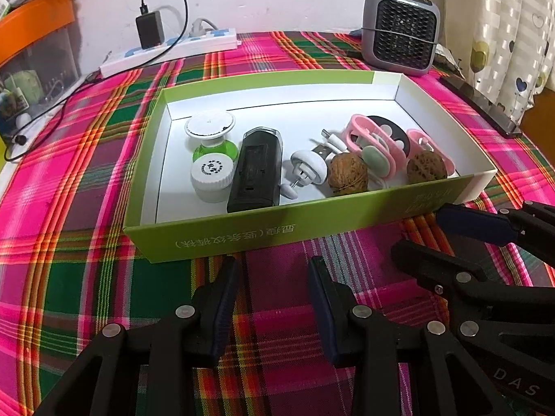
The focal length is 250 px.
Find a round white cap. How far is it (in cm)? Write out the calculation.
Pixel: (211, 172)
Edge pixels: (213, 153), (213, 202)
Apparent size = 202 − 153 = 49 px
Actual size ≈ 3.1 cm
Distance from the camera = focal length × actual size ÷ apparent size = 250 × 3.1 ÷ 49 = 15.8 cm
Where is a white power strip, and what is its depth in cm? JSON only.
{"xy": [223, 38], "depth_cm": 35.0}
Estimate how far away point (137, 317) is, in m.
0.109
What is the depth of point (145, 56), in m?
0.340
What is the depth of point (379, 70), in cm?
31.7
